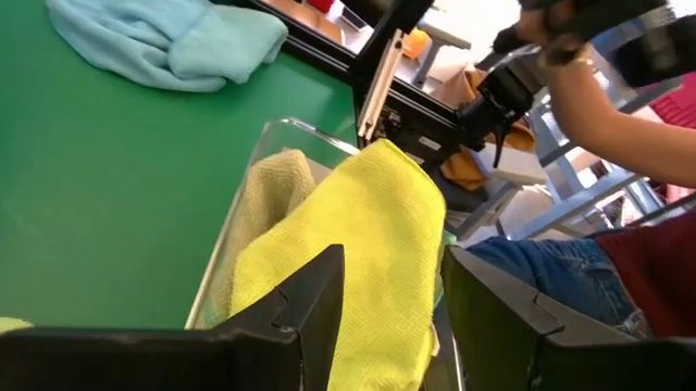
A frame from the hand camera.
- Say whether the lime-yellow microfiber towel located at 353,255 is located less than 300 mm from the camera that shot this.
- yes
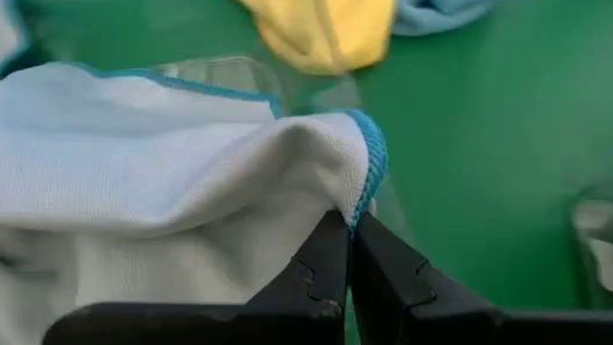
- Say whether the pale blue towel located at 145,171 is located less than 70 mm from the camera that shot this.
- no
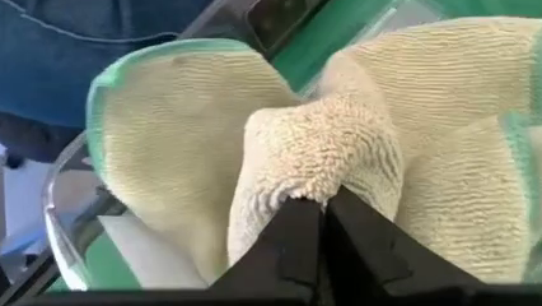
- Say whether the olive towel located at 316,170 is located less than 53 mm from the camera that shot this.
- no
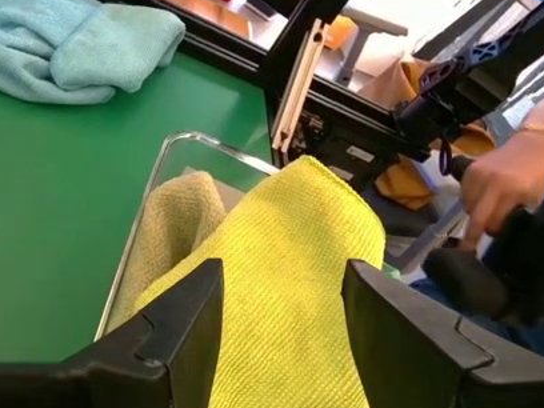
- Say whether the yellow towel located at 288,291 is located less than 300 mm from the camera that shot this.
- yes
